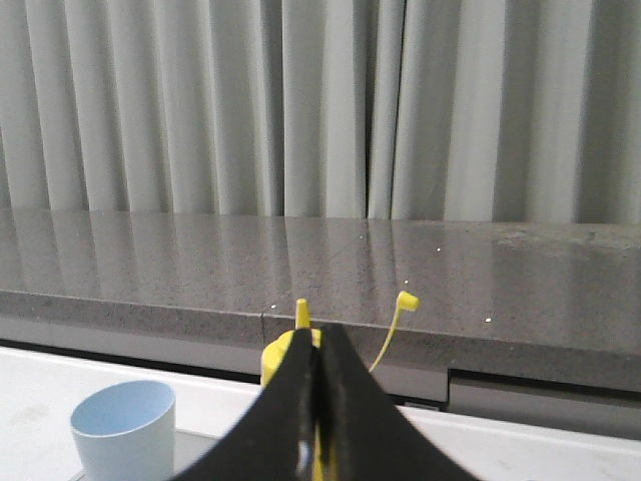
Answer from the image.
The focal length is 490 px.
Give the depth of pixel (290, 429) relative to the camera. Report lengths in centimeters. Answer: 7.3 cm
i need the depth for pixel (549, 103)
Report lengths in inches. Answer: 41.8 in
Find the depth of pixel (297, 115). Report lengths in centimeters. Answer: 121.4 cm
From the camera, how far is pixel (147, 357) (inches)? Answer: 27.6 in
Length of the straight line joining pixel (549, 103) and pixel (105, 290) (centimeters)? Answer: 94.4 cm
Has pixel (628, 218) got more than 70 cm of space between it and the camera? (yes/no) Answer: Yes
